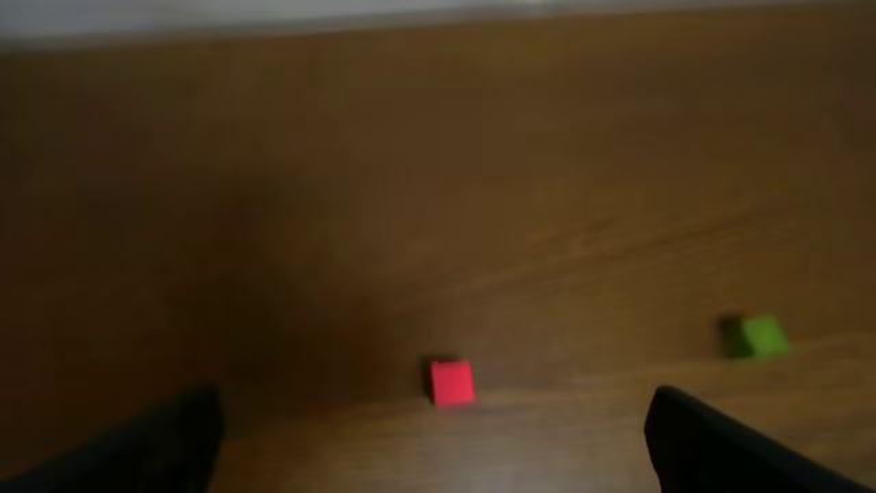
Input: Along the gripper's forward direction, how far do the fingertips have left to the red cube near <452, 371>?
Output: 16.5cm
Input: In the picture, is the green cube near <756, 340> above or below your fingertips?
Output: above
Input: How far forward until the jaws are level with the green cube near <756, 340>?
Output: 20.2cm
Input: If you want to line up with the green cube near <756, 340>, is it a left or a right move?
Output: right
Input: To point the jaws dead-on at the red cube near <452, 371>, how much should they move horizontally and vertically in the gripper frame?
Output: 0.6cm right; 13.9cm down
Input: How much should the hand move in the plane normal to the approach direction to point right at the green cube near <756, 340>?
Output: 22.7cm right; 13.0cm down
